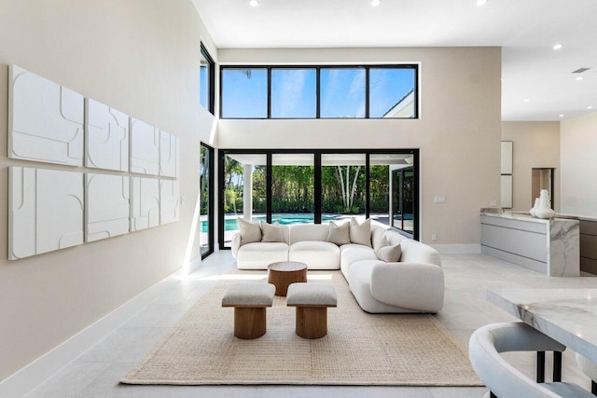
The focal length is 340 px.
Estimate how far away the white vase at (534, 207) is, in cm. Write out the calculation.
Edges: (536, 197), (533, 216)
True span ≈ 34.0 cm
Span in the image = sqrt((536 - 533)^2 + (216 - 197)^2) = 19 px
Distance from the camera = focal length * true span / span in the image = 340 * 34.0 / 19 = 608.4 cm
